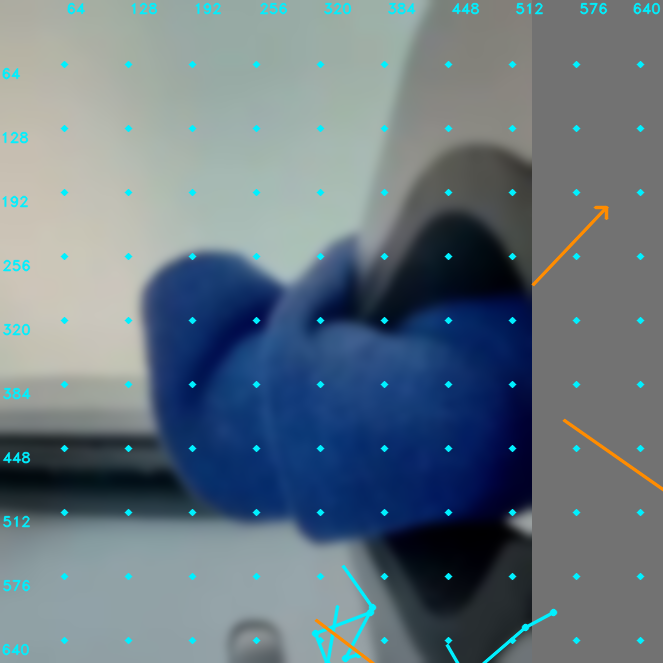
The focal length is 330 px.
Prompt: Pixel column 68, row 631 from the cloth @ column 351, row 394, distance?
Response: 38.5 cm

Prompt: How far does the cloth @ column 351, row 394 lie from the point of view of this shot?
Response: 6.8 cm

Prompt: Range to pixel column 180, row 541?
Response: 32.9 cm

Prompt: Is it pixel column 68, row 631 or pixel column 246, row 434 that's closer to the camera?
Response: pixel column 246, row 434

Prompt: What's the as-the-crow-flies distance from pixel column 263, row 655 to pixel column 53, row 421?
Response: 38.6 cm

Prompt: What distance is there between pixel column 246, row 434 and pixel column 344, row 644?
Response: 35.5 cm

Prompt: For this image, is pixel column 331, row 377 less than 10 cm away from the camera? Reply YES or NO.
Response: YES

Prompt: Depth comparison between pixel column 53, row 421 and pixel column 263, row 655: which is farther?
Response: pixel column 53, row 421

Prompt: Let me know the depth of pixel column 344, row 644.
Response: 25.5 cm

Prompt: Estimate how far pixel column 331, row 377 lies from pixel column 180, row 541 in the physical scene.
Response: 36.7 cm

